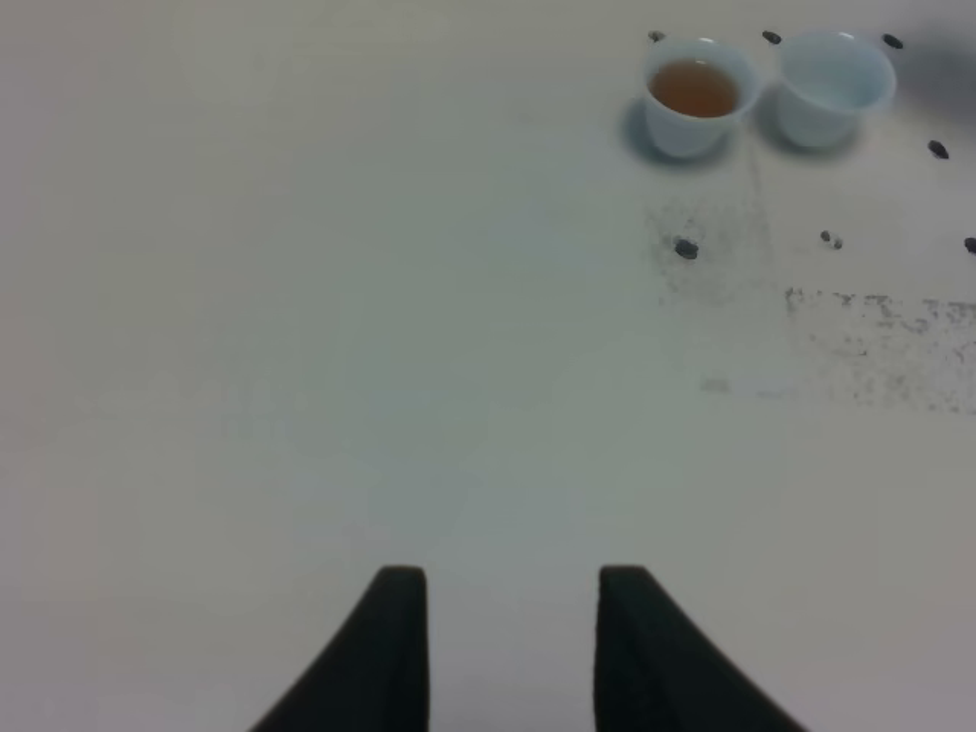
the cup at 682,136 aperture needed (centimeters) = 5.3
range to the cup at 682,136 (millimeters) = 445
